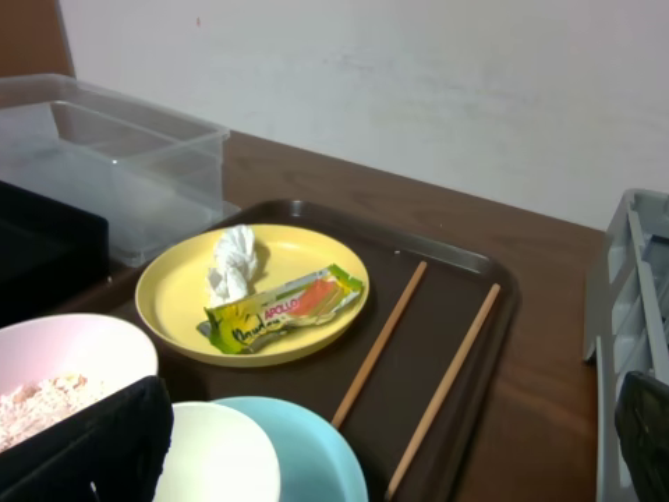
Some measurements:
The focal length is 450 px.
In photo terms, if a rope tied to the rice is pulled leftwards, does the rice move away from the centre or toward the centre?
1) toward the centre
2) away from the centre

2

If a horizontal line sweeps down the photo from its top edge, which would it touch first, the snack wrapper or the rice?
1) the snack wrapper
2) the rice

1

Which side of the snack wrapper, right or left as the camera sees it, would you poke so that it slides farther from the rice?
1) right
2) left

2

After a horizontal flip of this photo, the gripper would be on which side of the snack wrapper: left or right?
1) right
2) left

2

